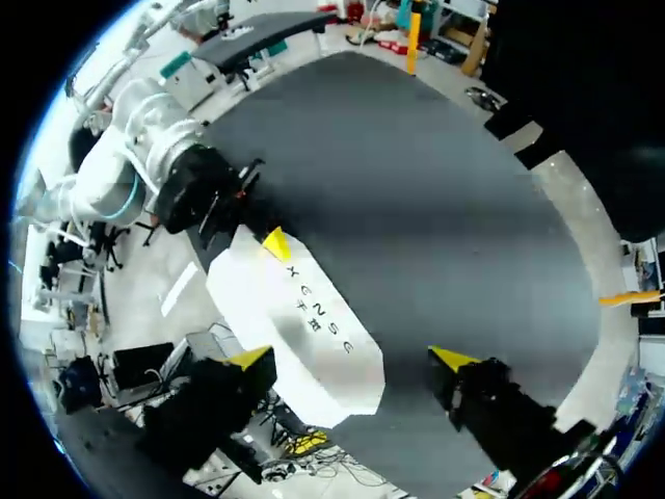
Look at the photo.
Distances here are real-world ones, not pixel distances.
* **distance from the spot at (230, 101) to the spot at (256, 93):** 174cm.
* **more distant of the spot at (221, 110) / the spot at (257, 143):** The spot at (221, 110).
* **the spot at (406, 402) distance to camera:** 31cm.
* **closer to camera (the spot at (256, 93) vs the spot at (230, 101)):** The spot at (256, 93).
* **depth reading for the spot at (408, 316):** 33cm.
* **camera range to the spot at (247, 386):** 7cm.
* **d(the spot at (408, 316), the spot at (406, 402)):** 15cm.
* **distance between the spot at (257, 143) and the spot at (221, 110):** 190cm.
